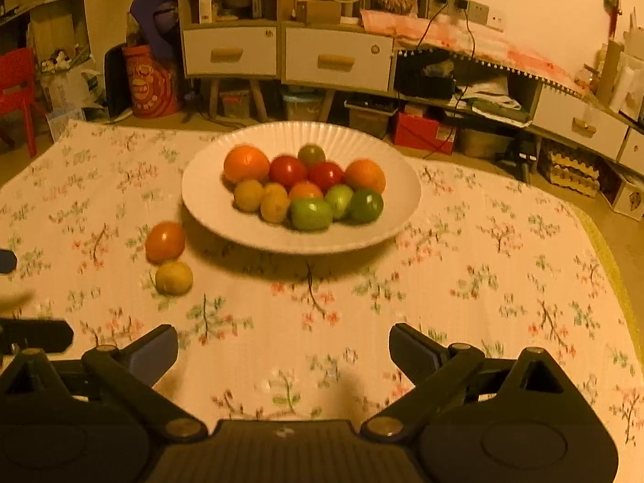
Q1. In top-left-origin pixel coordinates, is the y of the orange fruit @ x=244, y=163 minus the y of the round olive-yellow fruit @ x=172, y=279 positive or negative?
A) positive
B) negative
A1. B) negative

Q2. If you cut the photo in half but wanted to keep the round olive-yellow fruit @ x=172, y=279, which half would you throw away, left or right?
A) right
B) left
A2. A) right

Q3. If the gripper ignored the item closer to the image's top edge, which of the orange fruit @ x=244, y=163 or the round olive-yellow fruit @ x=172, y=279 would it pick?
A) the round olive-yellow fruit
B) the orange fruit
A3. A) the round olive-yellow fruit

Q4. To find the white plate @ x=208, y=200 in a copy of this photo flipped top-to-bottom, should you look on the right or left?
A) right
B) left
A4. B) left

